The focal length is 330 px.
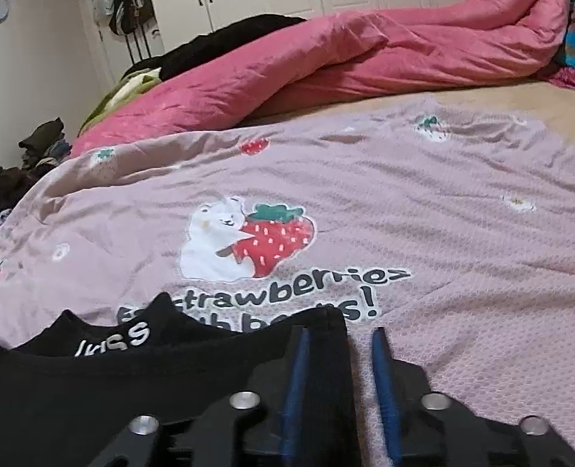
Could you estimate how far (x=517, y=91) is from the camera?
24.63 inches

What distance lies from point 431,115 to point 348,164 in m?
0.194

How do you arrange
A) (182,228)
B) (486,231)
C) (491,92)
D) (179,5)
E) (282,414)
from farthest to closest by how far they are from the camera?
(179,5), (491,92), (182,228), (486,231), (282,414)

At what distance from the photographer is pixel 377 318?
0.207m

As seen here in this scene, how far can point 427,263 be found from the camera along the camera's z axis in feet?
0.769

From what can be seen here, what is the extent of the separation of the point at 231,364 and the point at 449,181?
0.926ft

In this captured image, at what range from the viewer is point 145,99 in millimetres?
754

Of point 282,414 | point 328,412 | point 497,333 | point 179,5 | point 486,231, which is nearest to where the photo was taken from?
point 282,414

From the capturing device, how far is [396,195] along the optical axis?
324mm

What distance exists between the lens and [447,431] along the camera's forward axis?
60 mm

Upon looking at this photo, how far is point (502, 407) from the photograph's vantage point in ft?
0.436

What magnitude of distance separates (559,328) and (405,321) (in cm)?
10.5

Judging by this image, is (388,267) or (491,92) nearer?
(388,267)

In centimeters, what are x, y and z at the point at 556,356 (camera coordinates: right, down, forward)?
(15.8, 7.2, 13.9)

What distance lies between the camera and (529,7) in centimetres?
71.8

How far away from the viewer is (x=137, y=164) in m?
0.560

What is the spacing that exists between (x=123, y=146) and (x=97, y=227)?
7.45 inches

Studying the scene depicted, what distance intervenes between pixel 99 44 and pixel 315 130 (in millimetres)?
3253

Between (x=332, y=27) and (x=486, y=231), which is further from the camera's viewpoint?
(x=332, y=27)

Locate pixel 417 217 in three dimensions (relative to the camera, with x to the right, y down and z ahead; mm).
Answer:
(117, -15, 286)

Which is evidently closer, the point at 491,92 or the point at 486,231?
the point at 486,231

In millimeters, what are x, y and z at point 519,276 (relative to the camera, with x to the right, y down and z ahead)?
(162, 29, 192)

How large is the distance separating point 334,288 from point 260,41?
667mm
